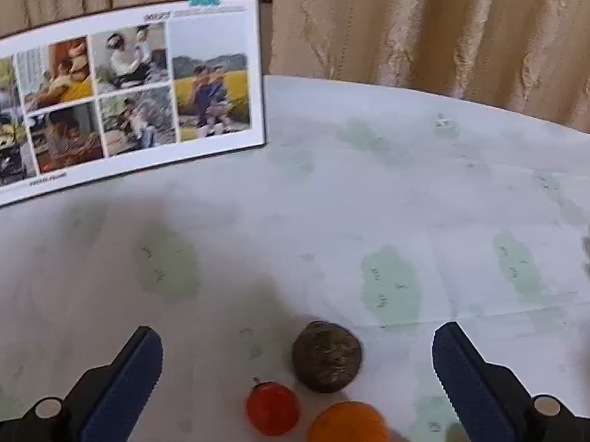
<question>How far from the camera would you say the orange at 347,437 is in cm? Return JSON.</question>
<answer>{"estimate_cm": 15.0}</answer>
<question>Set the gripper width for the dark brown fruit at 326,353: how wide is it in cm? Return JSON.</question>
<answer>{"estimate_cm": 3.8}</answer>
